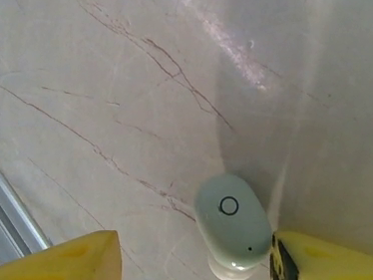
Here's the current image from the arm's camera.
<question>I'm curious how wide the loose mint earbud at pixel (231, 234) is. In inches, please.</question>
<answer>0.6</answer>
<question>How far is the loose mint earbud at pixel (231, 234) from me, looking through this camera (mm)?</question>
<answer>87</answer>
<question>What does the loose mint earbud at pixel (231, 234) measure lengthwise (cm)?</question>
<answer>2.6</answer>
